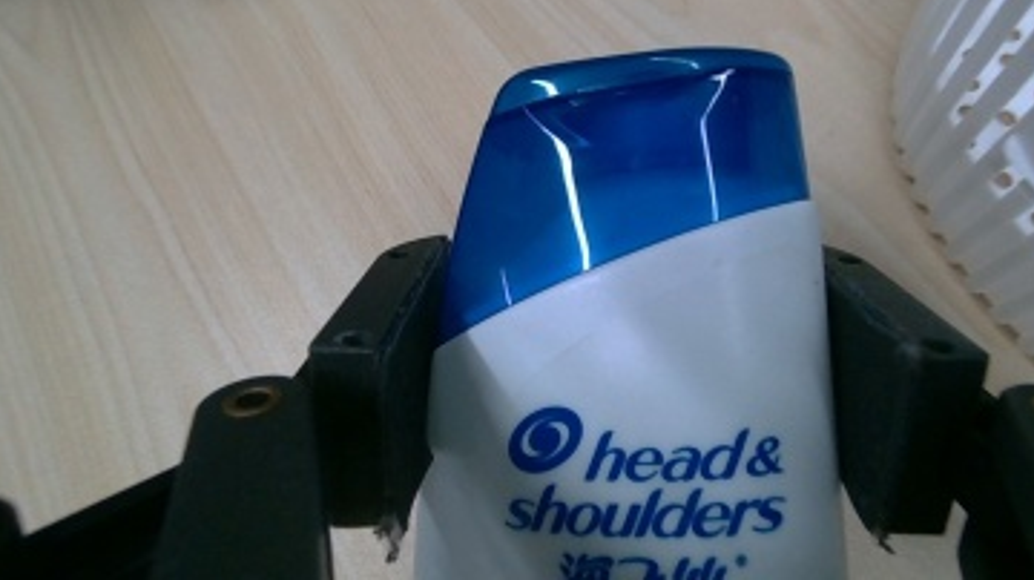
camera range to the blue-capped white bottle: 74 mm
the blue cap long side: 47 mm
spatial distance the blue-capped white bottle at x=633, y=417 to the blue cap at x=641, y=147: 33 mm
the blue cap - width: 26 mm
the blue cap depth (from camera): 78 mm
